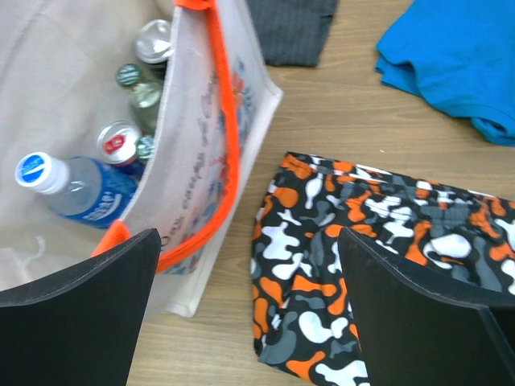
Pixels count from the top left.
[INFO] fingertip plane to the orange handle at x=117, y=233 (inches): 0.7
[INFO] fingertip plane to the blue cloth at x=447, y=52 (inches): 13.2
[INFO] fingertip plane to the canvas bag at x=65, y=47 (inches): 8.7
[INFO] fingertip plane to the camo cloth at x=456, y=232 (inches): 4.3
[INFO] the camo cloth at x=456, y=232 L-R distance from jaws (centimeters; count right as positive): 22.8
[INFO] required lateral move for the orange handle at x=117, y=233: left
